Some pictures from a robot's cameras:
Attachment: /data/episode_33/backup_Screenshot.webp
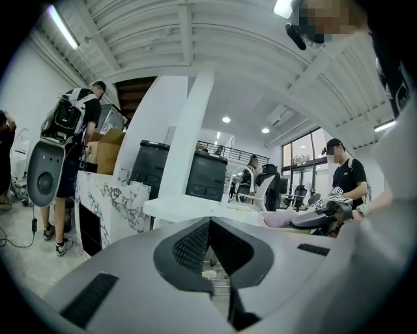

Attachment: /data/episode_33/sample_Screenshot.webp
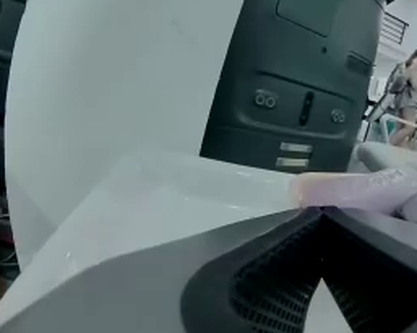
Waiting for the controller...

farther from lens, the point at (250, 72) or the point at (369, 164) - The point at (369, 164).
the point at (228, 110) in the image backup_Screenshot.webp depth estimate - 4.86 m.
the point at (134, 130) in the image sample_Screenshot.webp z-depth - 0.25 m.
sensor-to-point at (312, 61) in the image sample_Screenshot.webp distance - 0.51 m.
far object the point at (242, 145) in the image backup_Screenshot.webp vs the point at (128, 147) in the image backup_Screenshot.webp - The point at (242, 145) in the image backup_Screenshot.webp.
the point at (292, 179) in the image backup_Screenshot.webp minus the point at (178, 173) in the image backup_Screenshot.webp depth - 3.97 m.
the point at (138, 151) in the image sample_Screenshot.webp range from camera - 0.26 m.
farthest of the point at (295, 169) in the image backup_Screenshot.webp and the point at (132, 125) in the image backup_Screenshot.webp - The point at (295, 169) in the image backup_Screenshot.webp.
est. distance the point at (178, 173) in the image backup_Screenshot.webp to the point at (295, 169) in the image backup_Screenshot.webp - 6.64 m.
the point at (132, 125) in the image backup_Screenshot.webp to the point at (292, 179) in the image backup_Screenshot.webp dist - 7.36 m.
